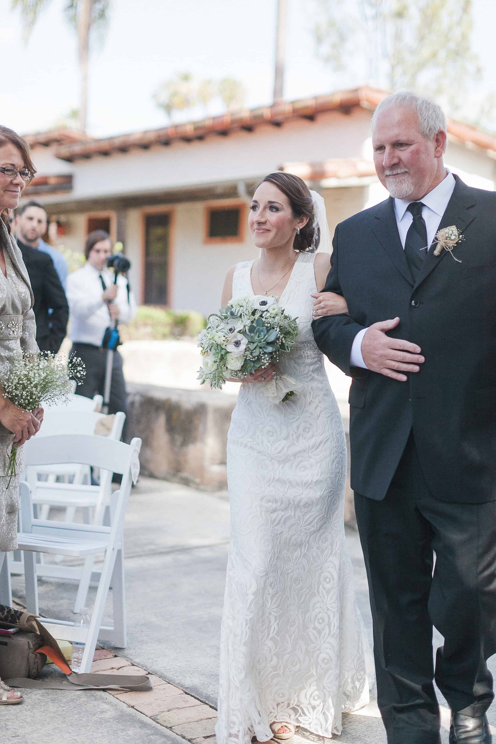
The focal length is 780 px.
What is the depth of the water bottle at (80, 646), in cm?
362.5
